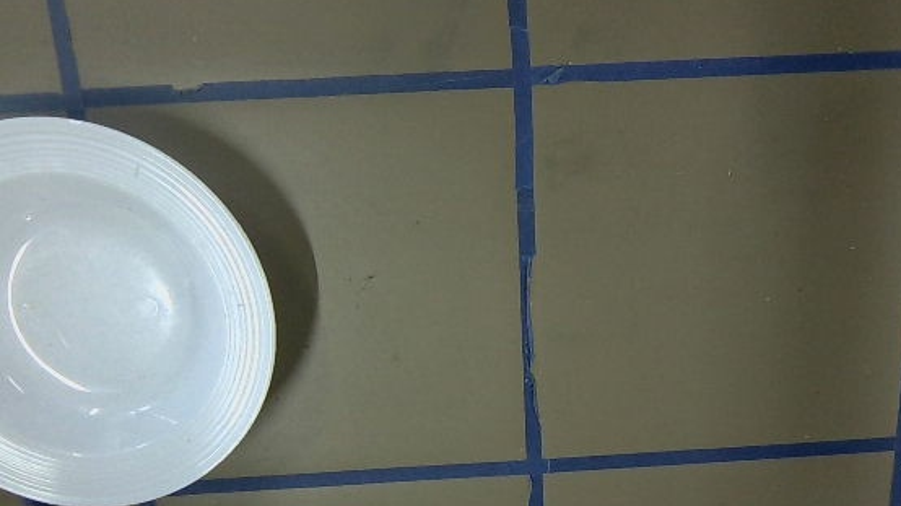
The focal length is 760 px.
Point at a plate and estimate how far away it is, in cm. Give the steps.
Position in the image: (139, 313)
Endpoints: (137, 140), (137, 501)
Apparent size = 501 - 140 = 361 px
True size: about 20.7 cm
Depth = focal length * true size / apparent size = 760 * 20.7 / 361 = 43.6 cm
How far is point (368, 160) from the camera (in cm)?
42.8
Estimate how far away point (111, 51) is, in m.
0.408
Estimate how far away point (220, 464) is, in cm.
47.1
